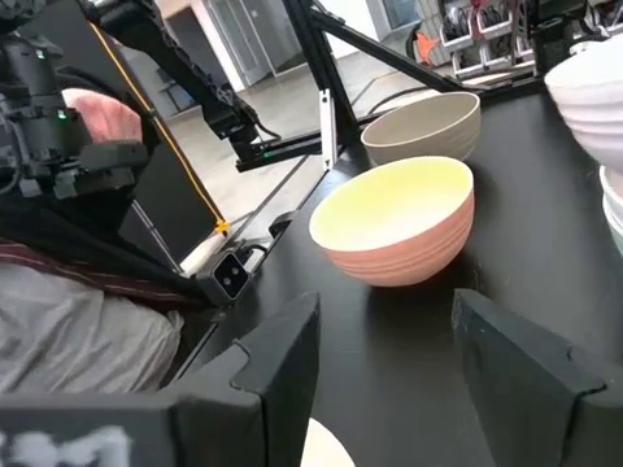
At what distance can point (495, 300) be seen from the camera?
1.022 feet

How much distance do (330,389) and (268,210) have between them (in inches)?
83.66

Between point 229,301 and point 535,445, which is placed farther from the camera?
point 229,301

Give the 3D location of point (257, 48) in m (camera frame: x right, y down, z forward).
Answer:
(-0.554, -1.929, 4.378)

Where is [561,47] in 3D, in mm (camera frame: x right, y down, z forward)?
(364, -272, 573)

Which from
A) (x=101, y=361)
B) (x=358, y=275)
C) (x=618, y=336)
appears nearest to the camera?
(x=618, y=336)

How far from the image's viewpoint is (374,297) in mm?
376

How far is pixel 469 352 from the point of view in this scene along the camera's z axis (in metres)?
0.090

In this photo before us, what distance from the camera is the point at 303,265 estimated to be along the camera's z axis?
1.565ft

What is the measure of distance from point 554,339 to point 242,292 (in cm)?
42.5

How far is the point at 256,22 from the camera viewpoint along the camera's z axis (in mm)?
4298

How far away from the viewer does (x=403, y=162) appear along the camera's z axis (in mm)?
417

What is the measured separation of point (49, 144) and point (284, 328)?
1.382 ft

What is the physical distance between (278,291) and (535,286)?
0.831 feet

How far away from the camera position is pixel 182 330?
53.3 centimetres

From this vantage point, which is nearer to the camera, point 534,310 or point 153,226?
point 534,310

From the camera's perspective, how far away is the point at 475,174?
1.582 feet

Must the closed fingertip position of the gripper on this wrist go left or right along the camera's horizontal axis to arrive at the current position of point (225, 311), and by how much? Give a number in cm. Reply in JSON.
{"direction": "left", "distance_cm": 11.2}

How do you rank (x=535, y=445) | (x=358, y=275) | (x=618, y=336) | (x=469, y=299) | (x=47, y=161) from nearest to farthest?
(x=535, y=445)
(x=469, y=299)
(x=618, y=336)
(x=358, y=275)
(x=47, y=161)

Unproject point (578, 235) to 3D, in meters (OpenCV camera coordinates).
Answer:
(0.224, 0.002, 0.330)

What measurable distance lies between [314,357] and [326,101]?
668 mm

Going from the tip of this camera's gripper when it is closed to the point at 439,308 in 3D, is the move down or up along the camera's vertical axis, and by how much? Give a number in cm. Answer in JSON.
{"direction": "down", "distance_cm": 4.2}

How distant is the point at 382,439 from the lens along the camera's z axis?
0.848 feet

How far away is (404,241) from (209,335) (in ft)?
0.777

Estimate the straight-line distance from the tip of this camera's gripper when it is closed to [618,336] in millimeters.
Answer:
225

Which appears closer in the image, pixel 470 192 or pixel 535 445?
pixel 535 445

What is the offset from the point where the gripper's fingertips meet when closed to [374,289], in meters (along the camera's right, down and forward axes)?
(0.040, 0.034, 0.277)
